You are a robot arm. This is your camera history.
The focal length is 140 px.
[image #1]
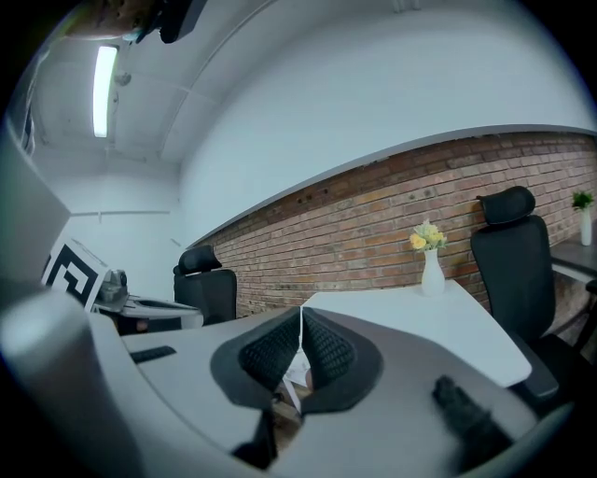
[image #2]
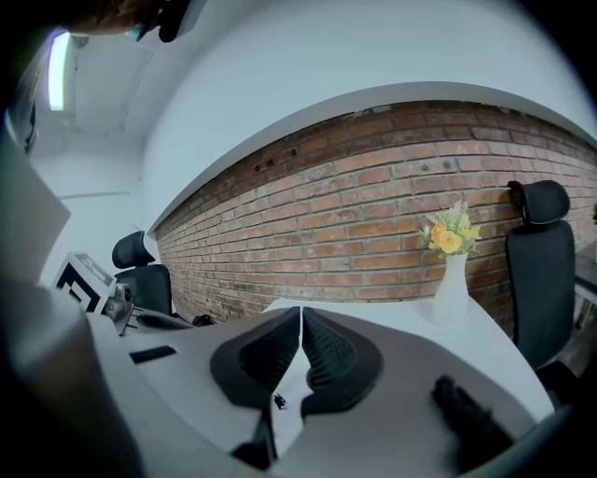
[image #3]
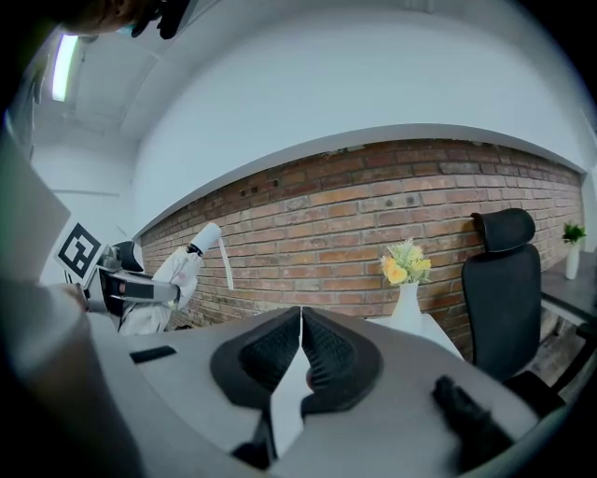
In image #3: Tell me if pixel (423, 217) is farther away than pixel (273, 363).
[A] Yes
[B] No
[A]
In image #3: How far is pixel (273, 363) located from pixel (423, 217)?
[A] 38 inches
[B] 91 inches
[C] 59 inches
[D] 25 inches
[D]
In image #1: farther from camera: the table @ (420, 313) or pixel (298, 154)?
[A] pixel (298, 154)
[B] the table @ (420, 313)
[A]
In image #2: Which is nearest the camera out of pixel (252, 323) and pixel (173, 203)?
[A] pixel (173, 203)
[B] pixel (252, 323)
[B]
